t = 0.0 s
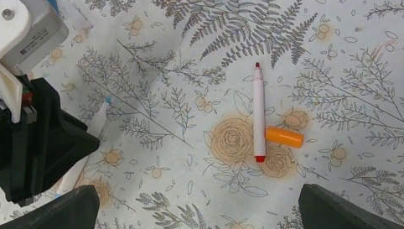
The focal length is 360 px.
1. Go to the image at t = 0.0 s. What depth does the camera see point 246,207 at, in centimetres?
about 30.6 cm
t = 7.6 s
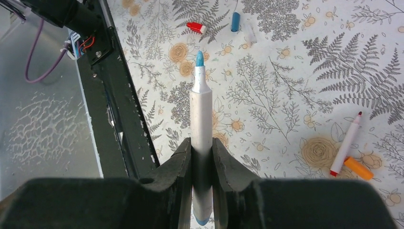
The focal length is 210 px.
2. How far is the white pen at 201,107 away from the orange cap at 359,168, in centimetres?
about 23.9 cm
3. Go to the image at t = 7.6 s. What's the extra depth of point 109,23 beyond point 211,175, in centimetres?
about 36.0 cm
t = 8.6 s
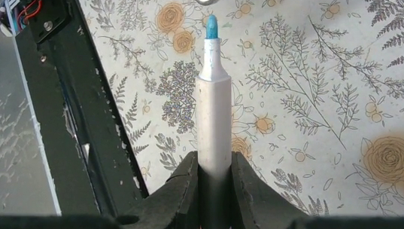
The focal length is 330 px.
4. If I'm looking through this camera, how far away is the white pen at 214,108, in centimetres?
about 11.0 cm
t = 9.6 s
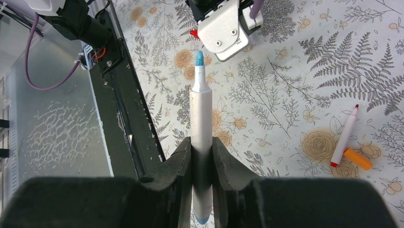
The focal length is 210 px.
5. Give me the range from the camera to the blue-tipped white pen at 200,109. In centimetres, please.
about 11.1 cm
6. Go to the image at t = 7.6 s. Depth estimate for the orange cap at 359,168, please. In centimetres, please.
about 24.4 cm
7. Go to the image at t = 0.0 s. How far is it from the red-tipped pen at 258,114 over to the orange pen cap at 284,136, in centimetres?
about 3.0 cm
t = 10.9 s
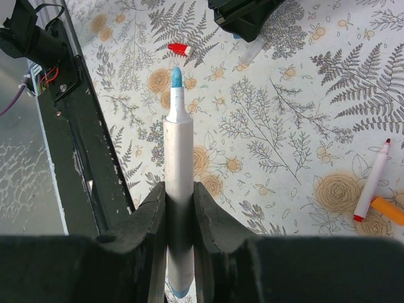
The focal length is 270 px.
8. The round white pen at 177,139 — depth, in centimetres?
about 10.9 cm
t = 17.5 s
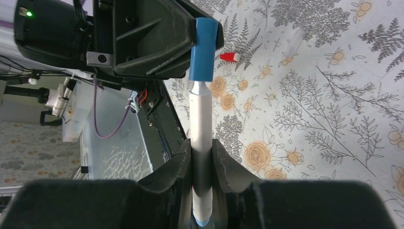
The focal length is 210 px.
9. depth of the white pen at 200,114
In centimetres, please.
about 11.2 cm
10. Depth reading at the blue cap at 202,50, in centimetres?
about 10.1 cm
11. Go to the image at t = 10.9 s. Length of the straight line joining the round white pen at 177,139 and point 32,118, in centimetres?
about 53.4 cm
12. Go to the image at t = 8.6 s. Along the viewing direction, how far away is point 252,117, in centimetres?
about 33.2 cm
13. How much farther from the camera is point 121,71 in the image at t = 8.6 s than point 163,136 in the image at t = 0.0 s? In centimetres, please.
8.5 cm
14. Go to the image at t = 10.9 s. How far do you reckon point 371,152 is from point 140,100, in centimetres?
about 31.3 cm
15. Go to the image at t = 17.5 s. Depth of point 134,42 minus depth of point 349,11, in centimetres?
about -9.5 cm
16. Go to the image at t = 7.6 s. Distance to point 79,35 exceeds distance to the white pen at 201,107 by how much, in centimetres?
about 41.6 cm
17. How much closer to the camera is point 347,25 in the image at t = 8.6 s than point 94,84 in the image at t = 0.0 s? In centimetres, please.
6.3 cm
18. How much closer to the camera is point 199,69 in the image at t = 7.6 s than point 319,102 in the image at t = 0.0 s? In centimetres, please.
20.1 cm
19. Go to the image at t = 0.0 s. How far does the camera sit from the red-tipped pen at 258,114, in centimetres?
about 31.3 cm
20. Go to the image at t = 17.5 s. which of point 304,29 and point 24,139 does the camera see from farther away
point 24,139
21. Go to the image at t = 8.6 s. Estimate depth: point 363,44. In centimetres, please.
about 29.7 cm
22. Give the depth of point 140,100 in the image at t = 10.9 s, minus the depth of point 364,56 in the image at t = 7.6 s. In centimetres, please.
15.4 cm
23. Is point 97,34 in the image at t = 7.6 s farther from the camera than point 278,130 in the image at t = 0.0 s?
yes
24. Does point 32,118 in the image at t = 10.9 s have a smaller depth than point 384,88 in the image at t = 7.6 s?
no
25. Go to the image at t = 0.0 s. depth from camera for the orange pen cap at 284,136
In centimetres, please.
about 30.2 cm
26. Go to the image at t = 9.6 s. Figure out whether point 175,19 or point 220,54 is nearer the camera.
point 220,54
